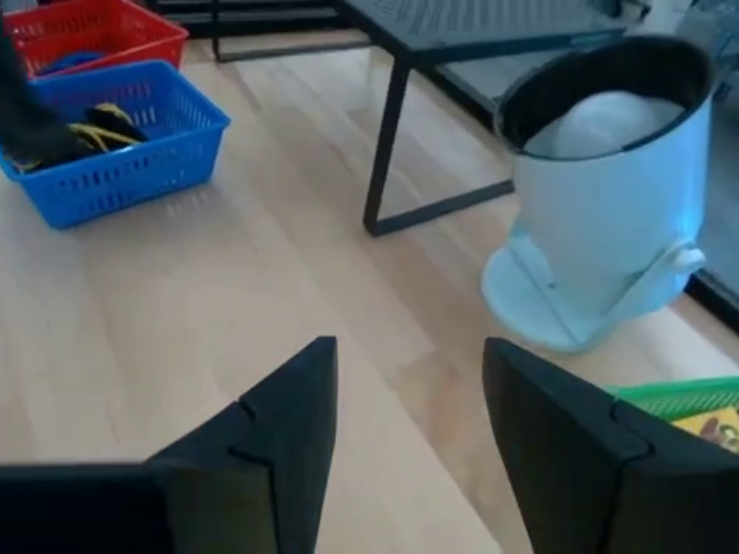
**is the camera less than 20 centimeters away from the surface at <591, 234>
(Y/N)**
N

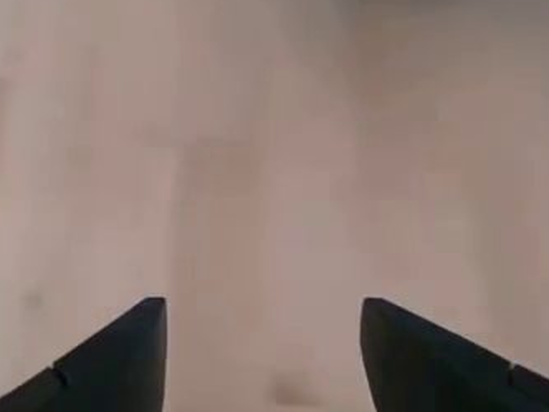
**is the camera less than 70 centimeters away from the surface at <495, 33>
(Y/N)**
Y

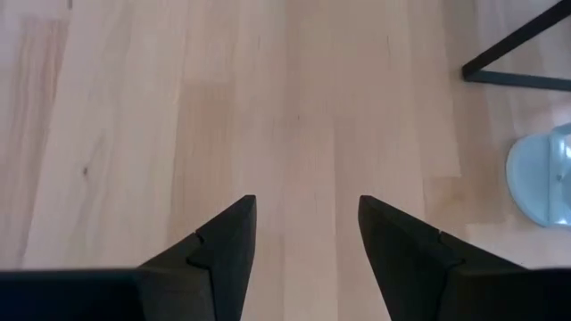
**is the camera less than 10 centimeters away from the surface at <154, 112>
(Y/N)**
N

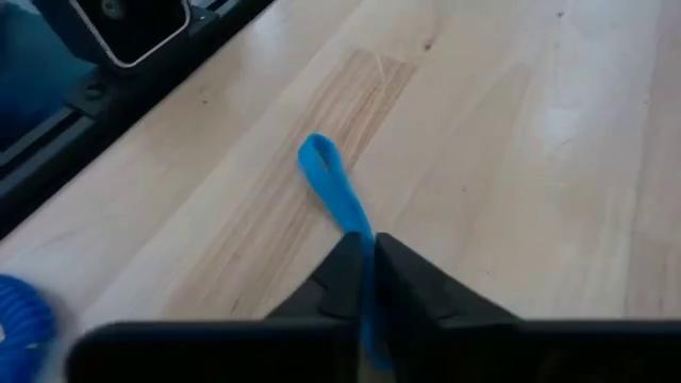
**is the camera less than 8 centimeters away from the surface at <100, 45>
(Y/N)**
N

